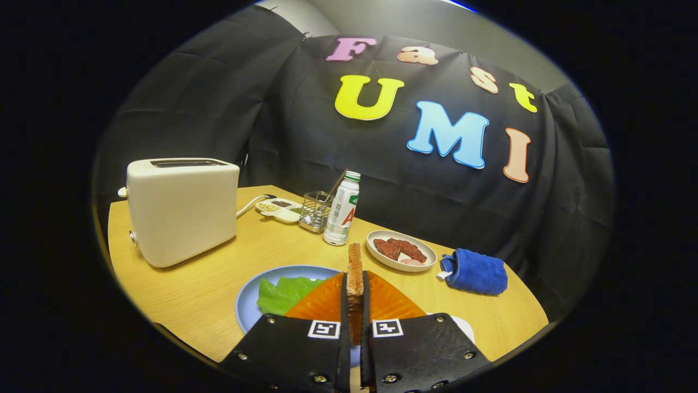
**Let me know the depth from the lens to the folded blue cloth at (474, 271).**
Looks like 31.8 cm.

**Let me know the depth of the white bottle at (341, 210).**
Looks like 41.0 cm.

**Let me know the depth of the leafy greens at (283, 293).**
Looks like 19.3 cm.

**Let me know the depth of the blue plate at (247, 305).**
Looks like 16.2 cm.

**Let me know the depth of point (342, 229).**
Looks like 42.6 cm.

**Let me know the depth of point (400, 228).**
Looks like 76.3 cm.

